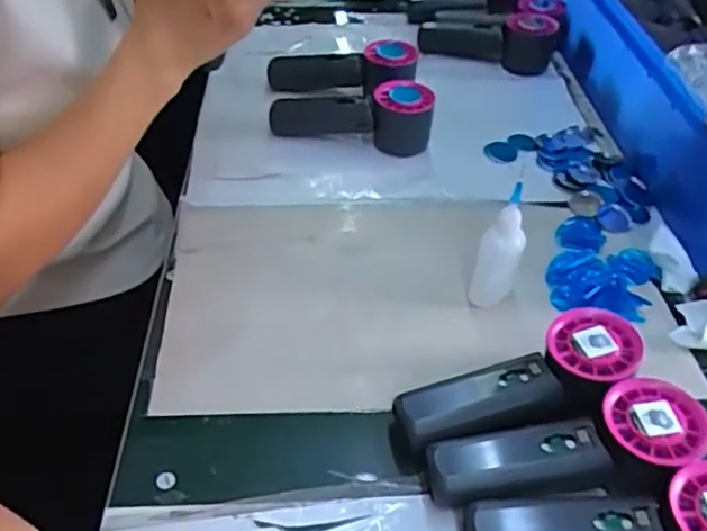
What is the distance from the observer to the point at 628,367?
40.3 centimetres

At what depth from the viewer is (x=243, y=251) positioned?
0.547m

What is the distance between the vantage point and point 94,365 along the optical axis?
2.231ft

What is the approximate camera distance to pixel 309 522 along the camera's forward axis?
0.378 meters

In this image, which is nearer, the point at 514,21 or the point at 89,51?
the point at 89,51

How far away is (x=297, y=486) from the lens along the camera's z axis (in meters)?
0.393

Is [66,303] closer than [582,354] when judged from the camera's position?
No

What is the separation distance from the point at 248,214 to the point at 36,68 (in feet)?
0.658

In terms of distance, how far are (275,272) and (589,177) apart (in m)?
0.318

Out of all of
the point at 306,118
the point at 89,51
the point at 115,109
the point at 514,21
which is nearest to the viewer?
the point at 115,109

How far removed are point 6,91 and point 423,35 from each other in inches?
19.82

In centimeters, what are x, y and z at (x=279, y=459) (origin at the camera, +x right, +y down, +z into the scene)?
(-4.5, 11.7, 40.4)

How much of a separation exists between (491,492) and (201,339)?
0.740ft

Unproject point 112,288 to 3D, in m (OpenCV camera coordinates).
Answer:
(-0.227, 0.022, 0.632)

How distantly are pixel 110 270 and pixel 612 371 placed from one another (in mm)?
456

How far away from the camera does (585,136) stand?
27.40 inches

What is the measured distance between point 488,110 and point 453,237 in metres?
0.227

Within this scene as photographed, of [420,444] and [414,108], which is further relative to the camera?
[414,108]

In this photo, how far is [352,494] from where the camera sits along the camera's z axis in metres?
0.392

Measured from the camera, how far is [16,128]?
0.497m

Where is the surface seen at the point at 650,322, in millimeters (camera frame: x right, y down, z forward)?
(220, 42, 494)

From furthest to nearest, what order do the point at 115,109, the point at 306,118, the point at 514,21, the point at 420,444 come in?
the point at 514,21 > the point at 306,118 > the point at 115,109 > the point at 420,444

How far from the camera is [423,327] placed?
1.592ft
